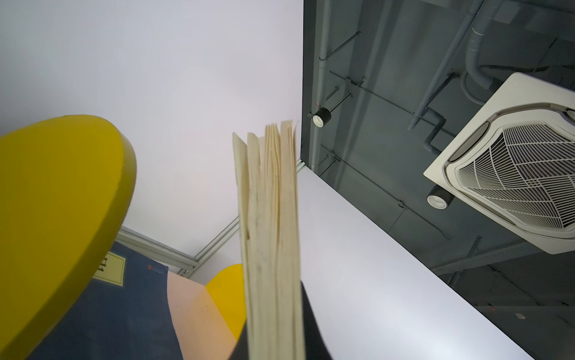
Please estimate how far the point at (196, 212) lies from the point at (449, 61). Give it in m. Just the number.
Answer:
1.787
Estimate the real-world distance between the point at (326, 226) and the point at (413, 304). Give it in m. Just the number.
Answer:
0.338
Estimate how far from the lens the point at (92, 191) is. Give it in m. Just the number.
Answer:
0.125
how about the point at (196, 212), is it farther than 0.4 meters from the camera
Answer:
yes
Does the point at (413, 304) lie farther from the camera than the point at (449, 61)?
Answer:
no
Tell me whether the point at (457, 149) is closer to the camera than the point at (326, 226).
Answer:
no
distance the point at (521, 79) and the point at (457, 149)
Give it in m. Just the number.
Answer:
0.525
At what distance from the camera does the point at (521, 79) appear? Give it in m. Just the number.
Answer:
1.048
